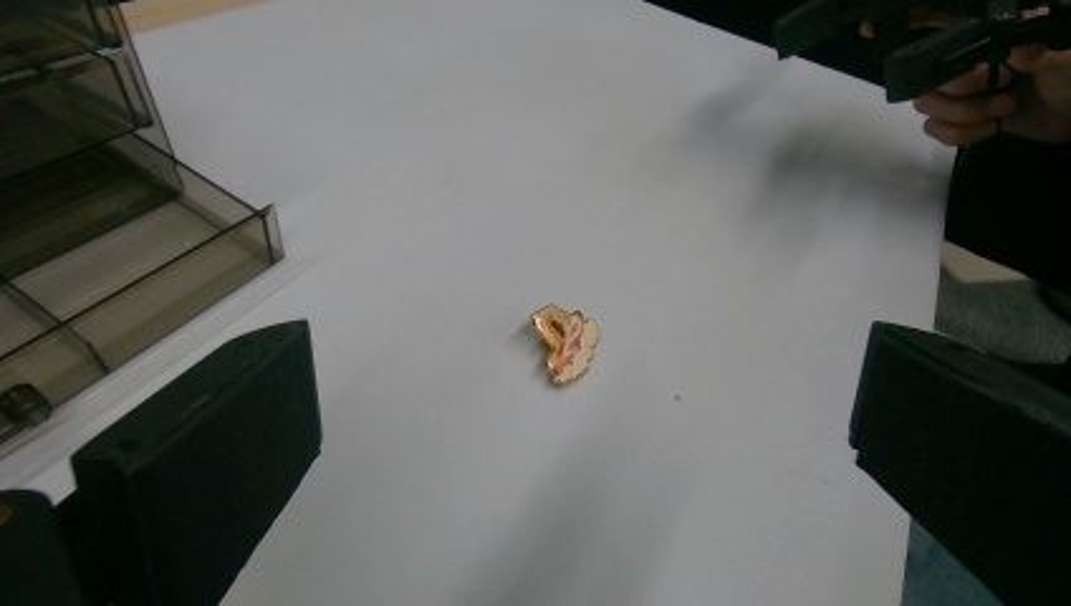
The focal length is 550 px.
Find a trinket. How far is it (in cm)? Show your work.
Location: (567, 344)
Opposite edges: (560, 307), (580, 374)
Span in pixels = √((580 − 560)² + (374 − 307)²) = 70 px
Real span ≈ 3.0 cm
Depth = focal length × real span / span in pixels = 550 × 3.0 / 70 = 23.6 cm
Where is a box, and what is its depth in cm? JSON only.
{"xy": [114, 238], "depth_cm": 23.8}
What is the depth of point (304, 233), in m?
0.261
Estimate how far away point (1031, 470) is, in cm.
6.2
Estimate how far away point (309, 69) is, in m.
0.366
